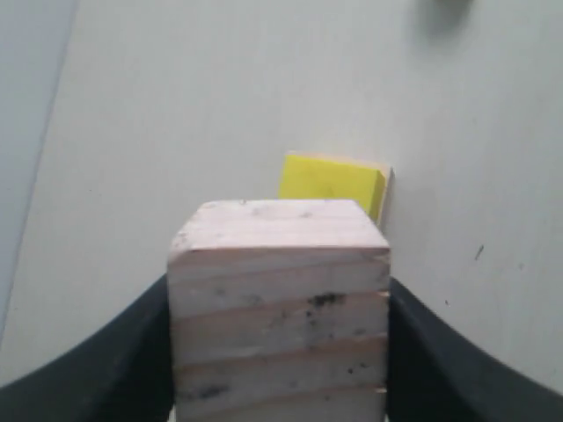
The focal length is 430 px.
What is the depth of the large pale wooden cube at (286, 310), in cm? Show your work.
Actual size: about 4.5 cm
Edge pixels: (171, 310), (387, 310)
Size in the image = 387 - 171 = 216 px
Depth = focal length * actual size / size in the image = 430 * 4.5 / 216 = 9.0 cm
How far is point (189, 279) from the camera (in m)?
0.089
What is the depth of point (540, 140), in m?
0.360
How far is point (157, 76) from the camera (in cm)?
47.2
